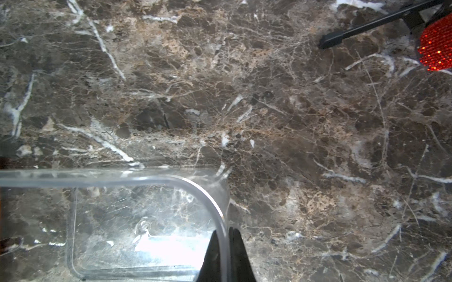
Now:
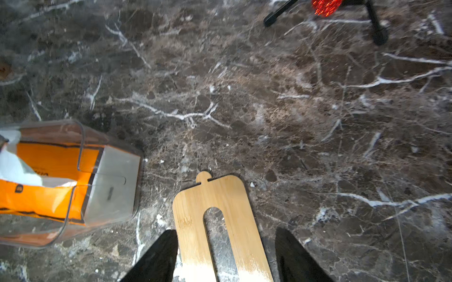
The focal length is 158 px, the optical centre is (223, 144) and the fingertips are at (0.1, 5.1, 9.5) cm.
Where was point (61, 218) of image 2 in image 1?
out of view
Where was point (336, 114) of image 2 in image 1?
[397, 216]
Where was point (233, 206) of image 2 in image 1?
out of view
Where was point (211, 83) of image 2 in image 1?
[224, 130]
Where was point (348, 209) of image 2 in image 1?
out of view
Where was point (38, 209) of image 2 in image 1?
out of view
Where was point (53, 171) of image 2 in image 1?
out of view
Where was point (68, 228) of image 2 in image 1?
out of view
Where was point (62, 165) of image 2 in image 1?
out of view
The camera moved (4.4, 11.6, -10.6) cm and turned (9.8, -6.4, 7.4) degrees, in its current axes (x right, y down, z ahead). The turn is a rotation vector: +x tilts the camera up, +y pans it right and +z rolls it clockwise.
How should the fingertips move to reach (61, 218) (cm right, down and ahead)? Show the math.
Match in image 1: out of view, so can't triangulate
Depth ≈ 17.4 cm
Right of the camera ≈ -17.9 cm
Down from the camera ≈ 7.6 cm
Offset = (right, down, depth) - fingertips = (-17.9, 7.6, 17.4) - (0.1, 5.1, 9.5) = (-18.0, 2.5, 7.9) cm
Between the fingers? no
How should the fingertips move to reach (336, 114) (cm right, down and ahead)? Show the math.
Match in image 1: (397, 216)
Lens distortion: small
Corrected for the turn = (397, 216) rotated by (-9.8, 6.4, -7.4) degrees = (475, 235)
Disparity in x = 475 - 336 = 139 px
Pixels from centre = 475 - 223 = 252 px
Depth = (focal length × move right - pixels from centre × move ahead) / disparity = (158 × 4.4 - 252 × (-10.6)) / 139 = (695.2 - (-2671.2)) / 139 = 3366.4 / 139 = 24.2 cm
Right of the camera ≈ 17.2 cm
Down from the camera ≈ -4.4 cm
Offset = (right, down, depth) - fingertips = (17.2, -4.4, 24.2) - (0.1, 5.1, 9.5) = (17.1, -9.5, 14.7) cm
Between the fingers? no
